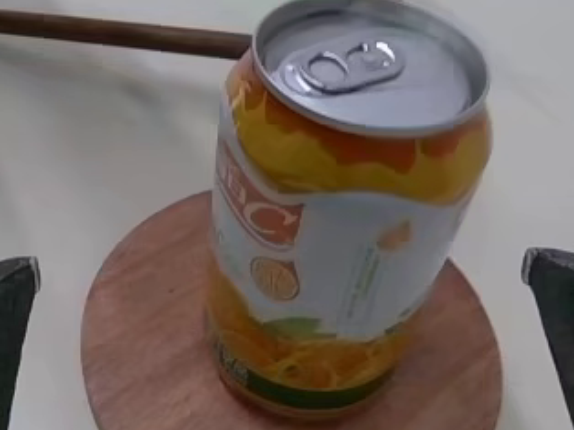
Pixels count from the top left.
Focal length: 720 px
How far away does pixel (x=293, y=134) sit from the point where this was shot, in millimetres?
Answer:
around 155 mm
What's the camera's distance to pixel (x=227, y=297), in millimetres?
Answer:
around 198 mm
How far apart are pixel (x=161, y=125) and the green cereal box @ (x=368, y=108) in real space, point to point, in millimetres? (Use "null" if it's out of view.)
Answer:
null
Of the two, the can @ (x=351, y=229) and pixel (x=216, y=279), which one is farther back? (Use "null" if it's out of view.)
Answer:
pixel (x=216, y=279)
